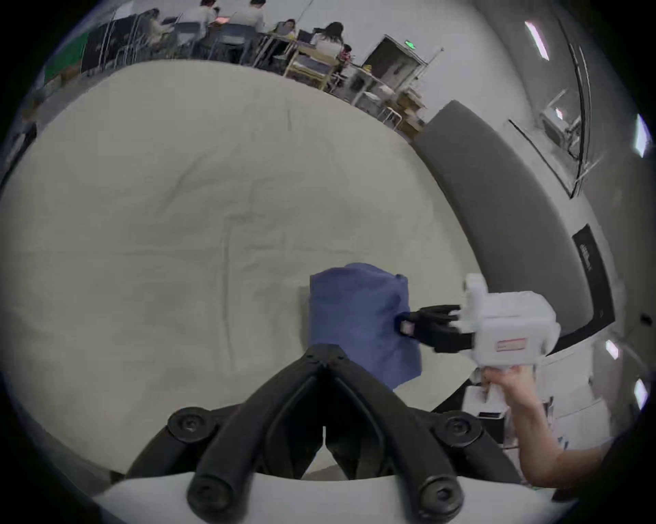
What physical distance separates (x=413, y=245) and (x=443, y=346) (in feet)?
1.051

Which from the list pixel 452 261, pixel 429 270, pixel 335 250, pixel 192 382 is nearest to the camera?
pixel 192 382

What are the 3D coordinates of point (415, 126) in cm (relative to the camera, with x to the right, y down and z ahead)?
(234.6, -369.0, 403.9)

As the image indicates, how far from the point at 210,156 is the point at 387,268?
1.345ft

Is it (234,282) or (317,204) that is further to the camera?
(317,204)

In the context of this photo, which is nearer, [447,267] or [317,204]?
[317,204]

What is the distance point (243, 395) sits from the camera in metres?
0.168

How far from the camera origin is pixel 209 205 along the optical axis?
246mm

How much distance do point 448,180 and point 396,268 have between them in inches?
36.35

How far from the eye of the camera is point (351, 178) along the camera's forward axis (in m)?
0.469

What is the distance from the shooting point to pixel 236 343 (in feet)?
0.623

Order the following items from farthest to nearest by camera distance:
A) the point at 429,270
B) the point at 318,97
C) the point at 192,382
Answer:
the point at 318,97 → the point at 429,270 → the point at 192,382

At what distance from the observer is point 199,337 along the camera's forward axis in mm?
171

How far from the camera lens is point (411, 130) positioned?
4179 mm

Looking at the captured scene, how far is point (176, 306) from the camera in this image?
0.171 metres

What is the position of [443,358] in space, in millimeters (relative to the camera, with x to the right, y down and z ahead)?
(268, 223, 365)

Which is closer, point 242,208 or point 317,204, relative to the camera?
point 242,208

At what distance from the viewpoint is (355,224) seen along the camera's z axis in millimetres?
390

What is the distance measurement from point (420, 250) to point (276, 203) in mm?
388

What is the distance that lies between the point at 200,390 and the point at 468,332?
319mm

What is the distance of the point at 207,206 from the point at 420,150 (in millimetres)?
1388

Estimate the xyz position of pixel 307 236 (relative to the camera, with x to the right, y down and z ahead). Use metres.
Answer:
(-0.034, -0.043, 0.313)

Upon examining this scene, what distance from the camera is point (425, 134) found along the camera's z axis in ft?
3.481
